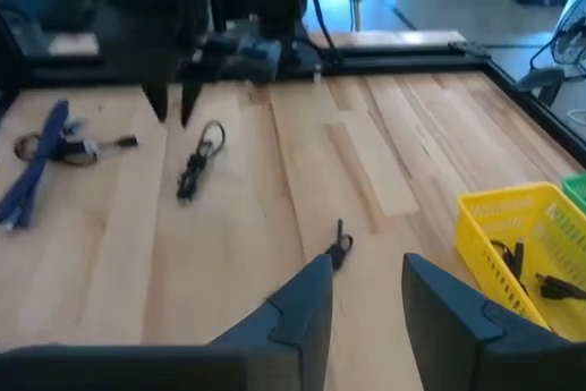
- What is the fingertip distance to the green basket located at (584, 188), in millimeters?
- The green basket located at (584, 188) sits 364 millimeters from the gripper's fingertips.
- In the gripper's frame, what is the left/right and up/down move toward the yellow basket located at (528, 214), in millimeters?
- The in-plane displacement from the gripper axis to the yellow basket located at (528, 214) amounts to 188 millimeters to the right and 85 millimeters down.
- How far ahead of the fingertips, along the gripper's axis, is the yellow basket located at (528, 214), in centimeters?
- Measured along the approach axis, the fingertips are short of the yellow basket located at (528, 214) by 25 centimeters.
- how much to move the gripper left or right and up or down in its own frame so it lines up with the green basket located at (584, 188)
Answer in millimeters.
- The in-plane displacement from the gripper axis to the green basket located at (584, 188) amounts to 245 millimeters to the right and 59 millimeters down.
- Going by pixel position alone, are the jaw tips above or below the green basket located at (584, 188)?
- In the camera image, the jaw tips are below the green basket located at (584, 188).
